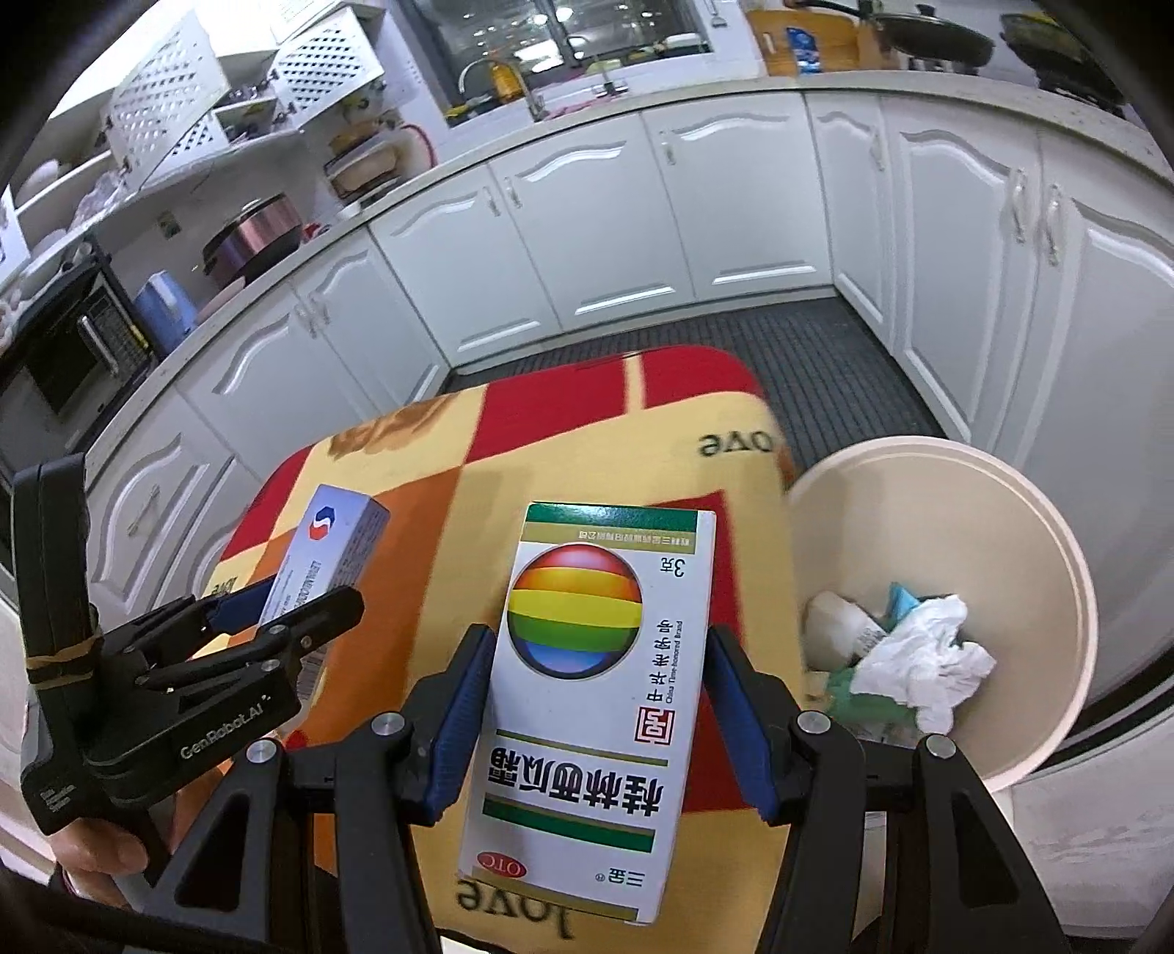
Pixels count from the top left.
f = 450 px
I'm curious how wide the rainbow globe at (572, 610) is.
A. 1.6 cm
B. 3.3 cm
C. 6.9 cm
B. 3.3 cm
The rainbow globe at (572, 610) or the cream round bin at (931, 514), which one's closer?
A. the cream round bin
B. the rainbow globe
B. the rainbow globe
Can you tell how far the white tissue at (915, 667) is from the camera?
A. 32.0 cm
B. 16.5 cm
A. 32.0 cm
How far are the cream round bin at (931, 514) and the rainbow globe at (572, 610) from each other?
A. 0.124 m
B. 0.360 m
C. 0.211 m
B. 0.360 m
